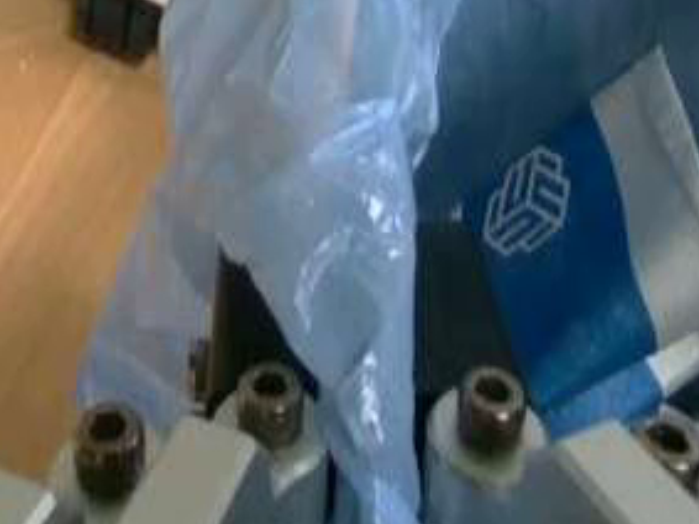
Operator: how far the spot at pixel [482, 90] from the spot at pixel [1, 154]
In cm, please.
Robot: 33.0 cm
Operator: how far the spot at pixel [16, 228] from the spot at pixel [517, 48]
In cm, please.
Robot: 32.0 cm
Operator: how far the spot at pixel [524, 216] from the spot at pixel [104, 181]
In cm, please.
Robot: 30.1 cm
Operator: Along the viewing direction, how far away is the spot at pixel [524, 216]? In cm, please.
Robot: 22.0 cm
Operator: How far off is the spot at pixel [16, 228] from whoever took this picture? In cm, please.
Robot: 42.9 cm
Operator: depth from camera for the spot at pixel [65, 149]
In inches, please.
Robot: 17.8 in
